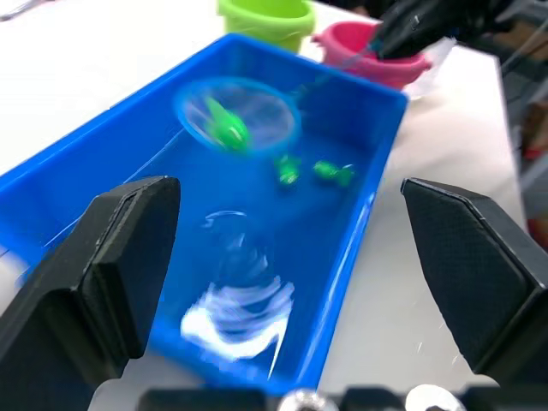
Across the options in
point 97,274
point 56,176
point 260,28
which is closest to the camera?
point 97,274

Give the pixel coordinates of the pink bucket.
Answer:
(369,55)

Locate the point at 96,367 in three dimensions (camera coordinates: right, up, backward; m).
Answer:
(-0.033, -0.030, -0.063)

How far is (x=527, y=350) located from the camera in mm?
60

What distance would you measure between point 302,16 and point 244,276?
0.37 meters

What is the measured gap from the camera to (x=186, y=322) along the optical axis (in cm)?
20.2

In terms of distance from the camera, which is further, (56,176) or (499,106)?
(499,106)

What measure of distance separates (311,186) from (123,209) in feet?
0.79

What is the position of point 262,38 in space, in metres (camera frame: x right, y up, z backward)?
(-0.013, 0.199, -0.397)

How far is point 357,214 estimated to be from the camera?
0.691ft

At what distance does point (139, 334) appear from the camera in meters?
0.07

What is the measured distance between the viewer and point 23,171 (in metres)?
0.18

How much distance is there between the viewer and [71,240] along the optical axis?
0.06m

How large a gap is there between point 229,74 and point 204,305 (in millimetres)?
256

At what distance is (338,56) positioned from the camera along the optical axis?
1.182ft

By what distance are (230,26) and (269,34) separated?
5.2cm

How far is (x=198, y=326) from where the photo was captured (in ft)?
0.66

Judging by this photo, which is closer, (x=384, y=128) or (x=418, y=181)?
(x=418, y=181)
